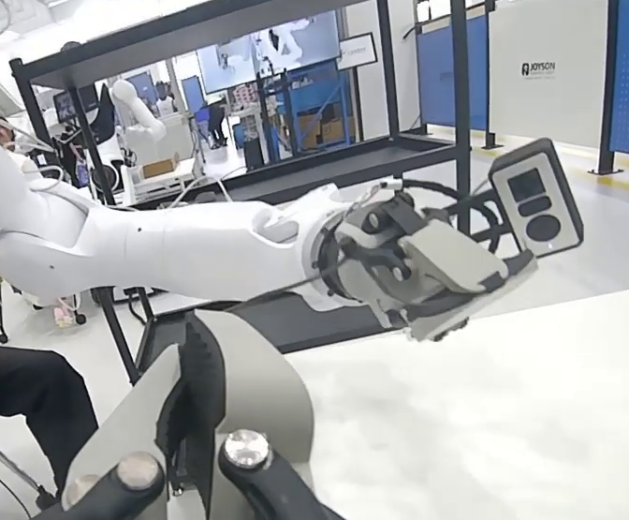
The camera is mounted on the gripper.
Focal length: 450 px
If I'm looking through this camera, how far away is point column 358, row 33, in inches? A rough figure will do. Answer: 93
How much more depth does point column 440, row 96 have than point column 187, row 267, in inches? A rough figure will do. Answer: 80
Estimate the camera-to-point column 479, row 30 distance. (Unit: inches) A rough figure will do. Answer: 91
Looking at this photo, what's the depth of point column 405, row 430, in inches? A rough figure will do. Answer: 17
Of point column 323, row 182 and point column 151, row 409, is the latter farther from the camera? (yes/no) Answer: no
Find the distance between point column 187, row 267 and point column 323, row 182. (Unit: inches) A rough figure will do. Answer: 19
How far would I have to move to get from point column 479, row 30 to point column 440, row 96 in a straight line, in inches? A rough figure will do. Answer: 12
